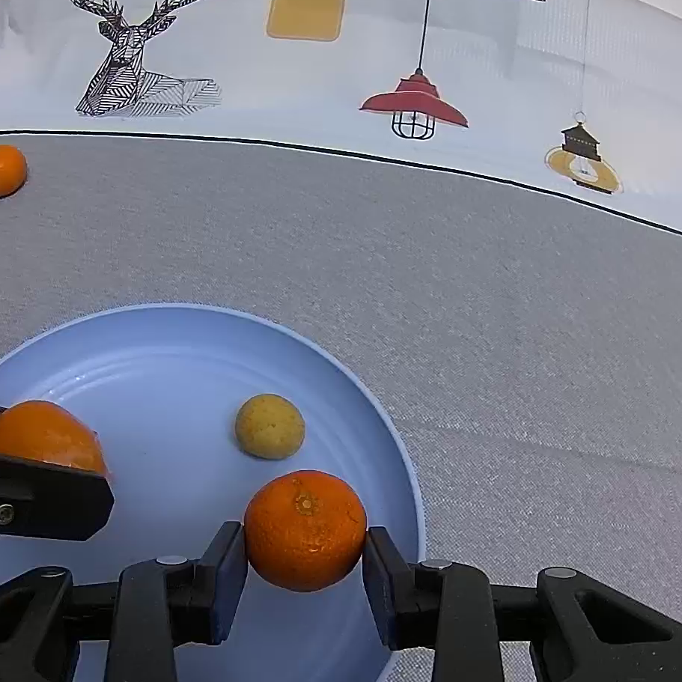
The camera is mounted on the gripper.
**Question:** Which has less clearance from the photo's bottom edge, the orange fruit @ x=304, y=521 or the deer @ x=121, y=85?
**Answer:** the orange fruit

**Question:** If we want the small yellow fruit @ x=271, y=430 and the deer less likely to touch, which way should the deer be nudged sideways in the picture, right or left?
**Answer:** left

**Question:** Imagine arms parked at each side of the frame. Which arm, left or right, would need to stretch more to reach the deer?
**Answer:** right

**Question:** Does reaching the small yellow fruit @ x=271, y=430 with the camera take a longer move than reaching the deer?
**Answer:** no

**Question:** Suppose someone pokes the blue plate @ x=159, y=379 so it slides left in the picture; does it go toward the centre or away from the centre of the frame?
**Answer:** away from the centre

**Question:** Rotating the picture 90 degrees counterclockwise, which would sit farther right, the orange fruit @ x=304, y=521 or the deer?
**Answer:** the orange fruit

